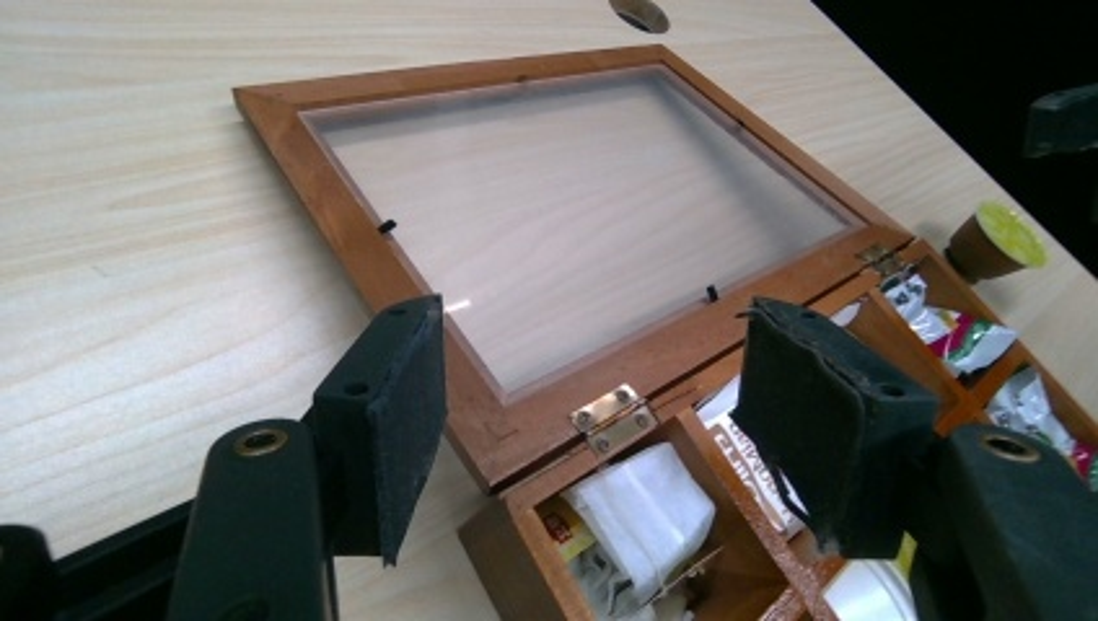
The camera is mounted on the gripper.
Vertical direction of the wooden box seen at (563, 187) from the hinge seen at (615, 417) in the frame: up
Relative to the wooden box seen at (563, 187), the hinge in camera depth is closer.
